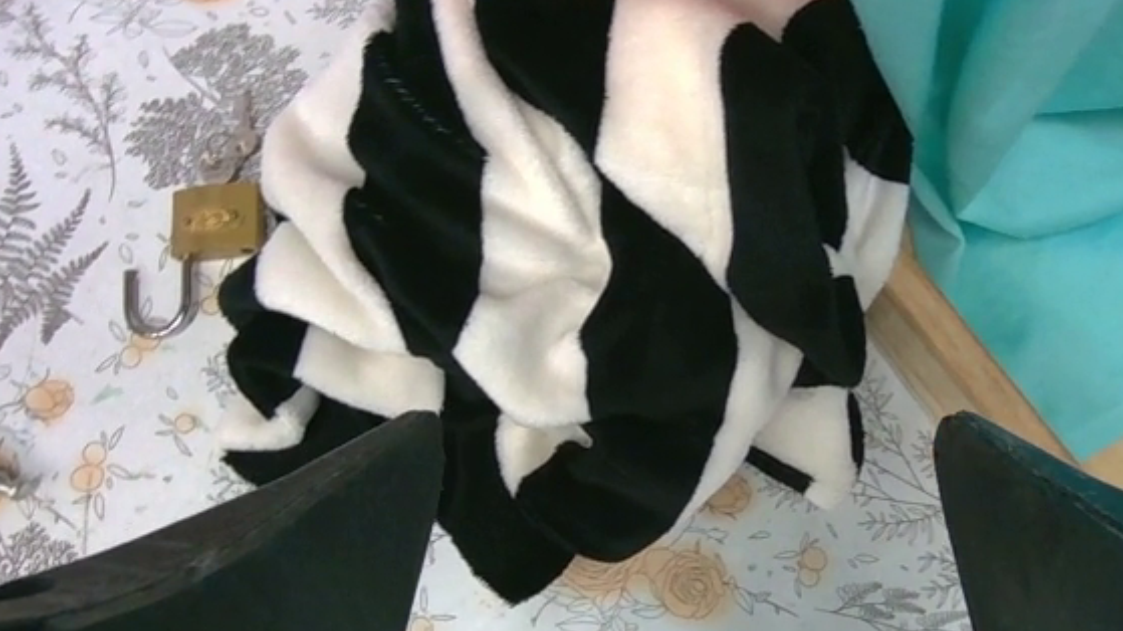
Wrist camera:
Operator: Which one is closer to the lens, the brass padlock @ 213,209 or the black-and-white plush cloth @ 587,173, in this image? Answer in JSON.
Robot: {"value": "black-and-white plush cloth"}
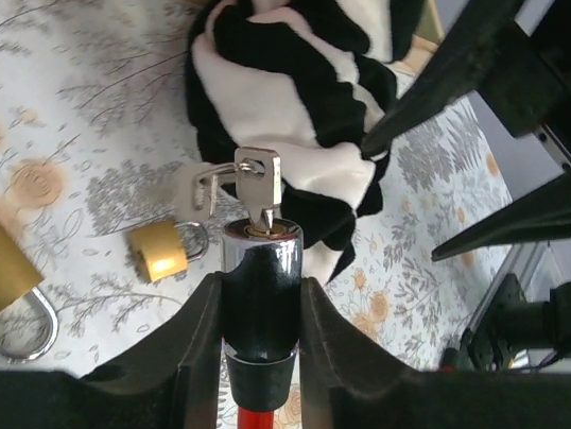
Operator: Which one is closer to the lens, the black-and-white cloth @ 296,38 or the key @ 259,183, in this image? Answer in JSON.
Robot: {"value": "key"}
